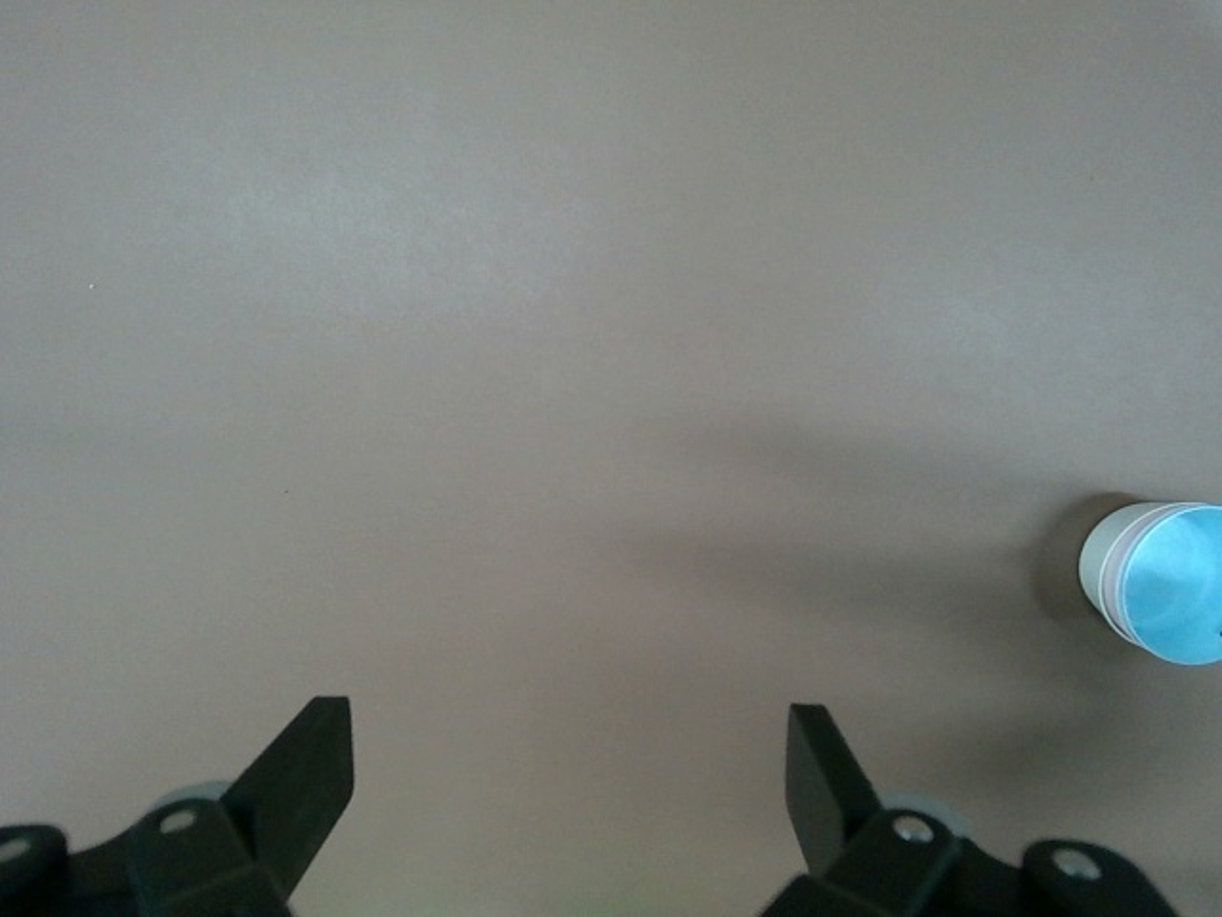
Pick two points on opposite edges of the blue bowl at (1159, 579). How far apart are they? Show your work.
Actual span ≈ 11.0 cm
Edges: (1149, 503), (1149, 652)
Span in pixels = 652 - 503 = 149 px
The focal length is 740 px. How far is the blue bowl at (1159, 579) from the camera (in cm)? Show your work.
Depth = focal length × actual span / span in pixels = 740 × 11.0 / 149 = 54.6 cm
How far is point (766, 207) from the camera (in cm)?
54.8
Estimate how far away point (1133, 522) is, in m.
0.546
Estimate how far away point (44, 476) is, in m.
0.577
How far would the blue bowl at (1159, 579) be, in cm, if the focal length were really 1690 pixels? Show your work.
Depth = focal length × actual span / span in pixels = 1690 × 11.0 / 149 = 124.8 cm
